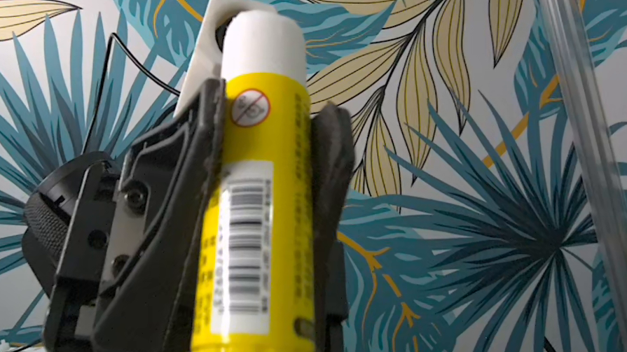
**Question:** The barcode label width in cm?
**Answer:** 1.1 centimetres

